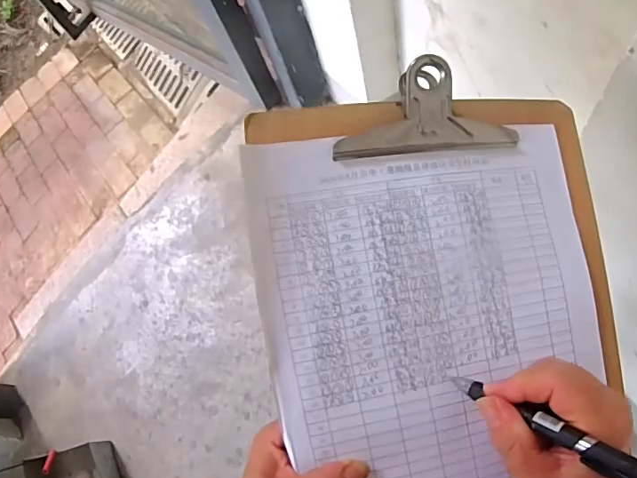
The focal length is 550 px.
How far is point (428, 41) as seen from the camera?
119.0 centimetres

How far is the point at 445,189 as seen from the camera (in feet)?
1.113

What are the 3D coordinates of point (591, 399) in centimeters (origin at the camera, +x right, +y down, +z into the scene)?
(13.4, 7.8, 23.8)

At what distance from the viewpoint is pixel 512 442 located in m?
0.252

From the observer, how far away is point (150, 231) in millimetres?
1710

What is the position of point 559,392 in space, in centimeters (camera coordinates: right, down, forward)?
(11.9, 7.6, 24.6)

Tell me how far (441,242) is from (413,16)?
38.13 inches

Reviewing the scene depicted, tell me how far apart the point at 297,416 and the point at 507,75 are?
91.2cm

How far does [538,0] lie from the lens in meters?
0.747

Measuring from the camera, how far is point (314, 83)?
5.334ft

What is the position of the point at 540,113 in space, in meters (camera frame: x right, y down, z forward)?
(0.150, -0.092, 0.354)

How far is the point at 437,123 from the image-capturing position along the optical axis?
1.107 feet

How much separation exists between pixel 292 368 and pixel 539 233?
179 millimetres

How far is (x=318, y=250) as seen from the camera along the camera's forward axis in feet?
1.078

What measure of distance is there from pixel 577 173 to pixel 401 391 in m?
0.192

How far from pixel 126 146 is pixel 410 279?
108.53 inches

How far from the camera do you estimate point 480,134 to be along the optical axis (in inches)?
13.56
